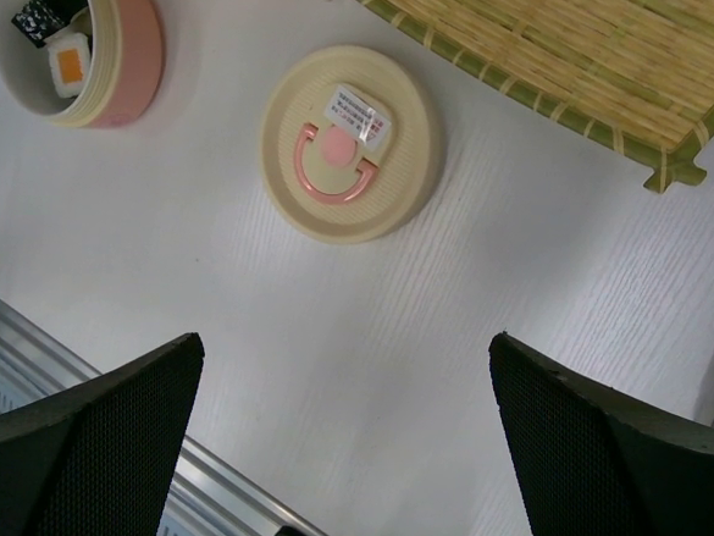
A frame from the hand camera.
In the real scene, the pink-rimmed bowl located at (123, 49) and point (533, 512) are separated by 343mm, point to point.
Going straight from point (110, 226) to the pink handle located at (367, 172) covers 248mm.
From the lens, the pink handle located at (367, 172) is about 280mm away.
